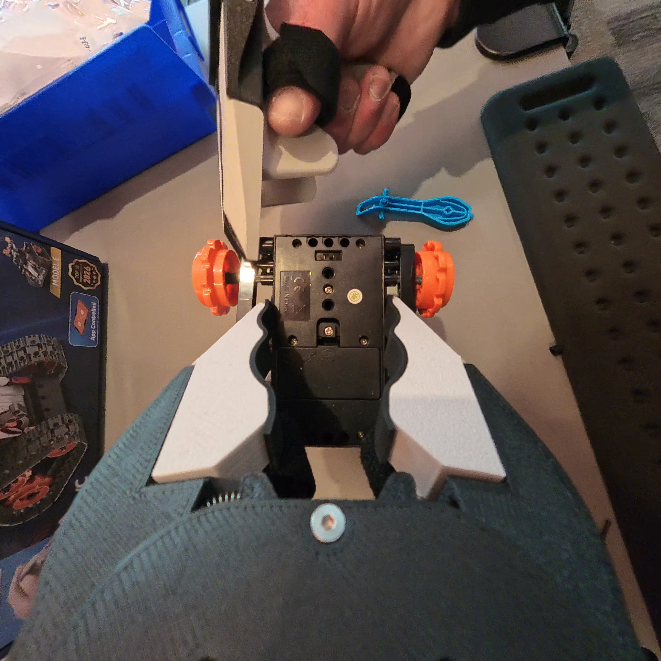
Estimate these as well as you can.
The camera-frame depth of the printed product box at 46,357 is 24.0 cm.
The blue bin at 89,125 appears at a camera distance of 25.1 cm.
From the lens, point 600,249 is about 20.0 cm away.
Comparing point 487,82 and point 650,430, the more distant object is point 487,82.
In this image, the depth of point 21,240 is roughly 23.6 cm.
